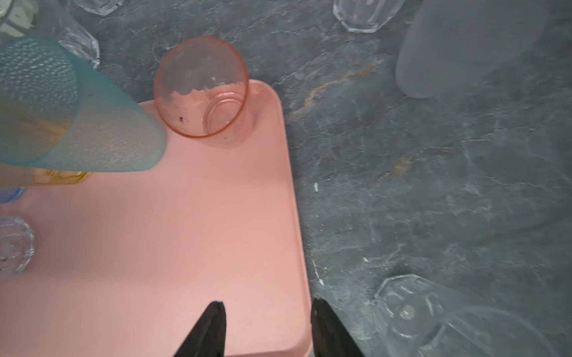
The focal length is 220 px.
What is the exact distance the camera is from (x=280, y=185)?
9.17 inches

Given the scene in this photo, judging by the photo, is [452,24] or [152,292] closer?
[452,24]

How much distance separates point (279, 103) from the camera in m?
0.228

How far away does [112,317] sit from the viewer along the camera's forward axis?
0.226 m

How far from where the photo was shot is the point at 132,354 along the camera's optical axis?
22.3 cm

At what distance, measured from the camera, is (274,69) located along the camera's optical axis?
0.813 ft

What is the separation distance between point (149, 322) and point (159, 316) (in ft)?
0.043

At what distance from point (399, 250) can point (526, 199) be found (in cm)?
12.3

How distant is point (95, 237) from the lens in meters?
0.234

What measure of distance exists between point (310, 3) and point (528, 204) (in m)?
0.285

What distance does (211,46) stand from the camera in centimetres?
16.8

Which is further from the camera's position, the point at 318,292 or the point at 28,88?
the point at 318,292

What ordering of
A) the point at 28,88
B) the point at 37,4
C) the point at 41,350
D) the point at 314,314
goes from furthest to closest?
the point at 41,350 > the point at 37,4 > the point at 28,88 > the point at 314,314

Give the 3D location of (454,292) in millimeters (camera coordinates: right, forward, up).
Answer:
(157, 223, -101)

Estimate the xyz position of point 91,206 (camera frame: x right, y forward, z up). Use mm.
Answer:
(-224, 237, -30)

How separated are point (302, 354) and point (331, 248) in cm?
9.6

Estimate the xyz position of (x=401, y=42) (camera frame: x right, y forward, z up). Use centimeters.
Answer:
(11.7, 24.6, 13.2)

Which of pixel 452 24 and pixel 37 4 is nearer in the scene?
pixel 452 24

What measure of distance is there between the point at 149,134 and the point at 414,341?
312 mm

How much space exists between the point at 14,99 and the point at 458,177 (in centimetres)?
37.2

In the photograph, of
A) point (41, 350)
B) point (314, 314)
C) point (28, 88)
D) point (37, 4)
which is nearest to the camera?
point (314, 314)

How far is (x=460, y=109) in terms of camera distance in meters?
0.238

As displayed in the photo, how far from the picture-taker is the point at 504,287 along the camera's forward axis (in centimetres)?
22.3
